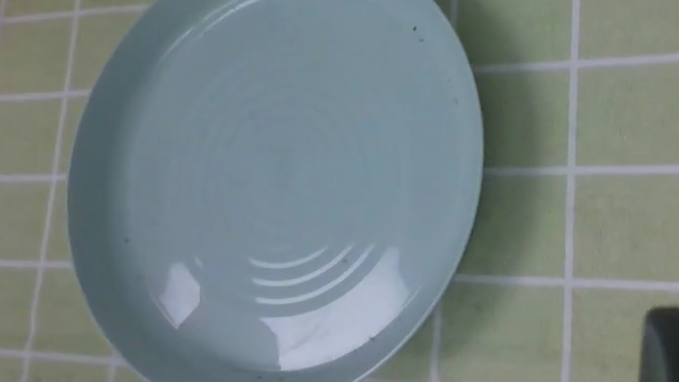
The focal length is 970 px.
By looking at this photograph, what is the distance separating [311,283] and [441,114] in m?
0.083

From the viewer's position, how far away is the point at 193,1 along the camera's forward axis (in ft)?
1.388

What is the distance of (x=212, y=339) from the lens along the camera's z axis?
397mm

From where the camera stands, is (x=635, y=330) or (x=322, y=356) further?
(x=322, y=356)

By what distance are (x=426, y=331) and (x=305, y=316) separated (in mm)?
51

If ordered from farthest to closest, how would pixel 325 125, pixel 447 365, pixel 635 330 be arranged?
pixel 325 125
pixel 447 365
pixel 635 330

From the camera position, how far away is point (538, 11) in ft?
1.164

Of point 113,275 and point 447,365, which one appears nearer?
point 447,365

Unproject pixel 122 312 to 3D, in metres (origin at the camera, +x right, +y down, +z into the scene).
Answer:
(-0.090, 0.050, 0.412)

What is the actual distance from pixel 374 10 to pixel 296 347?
13.6 centimetres

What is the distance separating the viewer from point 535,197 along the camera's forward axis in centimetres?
34.3

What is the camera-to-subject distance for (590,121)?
1.109 feet

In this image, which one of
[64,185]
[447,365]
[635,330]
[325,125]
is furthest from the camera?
[64,185]

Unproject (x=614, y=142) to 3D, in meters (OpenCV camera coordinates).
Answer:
(0.096, -0.017, 0.333)

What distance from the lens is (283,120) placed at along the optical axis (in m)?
0.399

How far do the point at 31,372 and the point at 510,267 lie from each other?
0.224 metres

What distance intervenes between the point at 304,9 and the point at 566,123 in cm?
12.5

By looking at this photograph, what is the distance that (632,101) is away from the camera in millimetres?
332

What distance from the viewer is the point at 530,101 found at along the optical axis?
350 millimetres

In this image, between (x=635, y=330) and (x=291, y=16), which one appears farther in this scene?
(x=291, y=16)

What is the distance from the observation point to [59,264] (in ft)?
1.458

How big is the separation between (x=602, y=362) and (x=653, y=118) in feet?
0.278

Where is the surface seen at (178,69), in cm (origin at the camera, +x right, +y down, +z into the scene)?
(-7.0, -5.3, 42.9)
